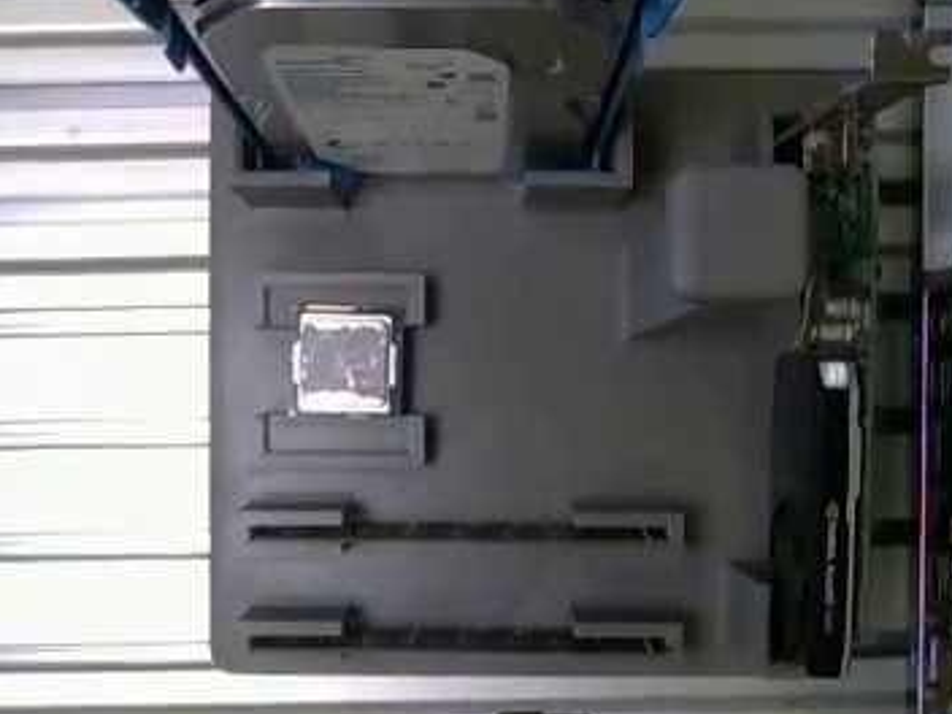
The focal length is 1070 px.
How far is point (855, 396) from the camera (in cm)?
29.2
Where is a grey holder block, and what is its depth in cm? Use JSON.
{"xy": [298, 439], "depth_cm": 35.6}
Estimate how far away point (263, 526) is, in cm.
34.5
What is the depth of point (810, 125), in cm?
30.4
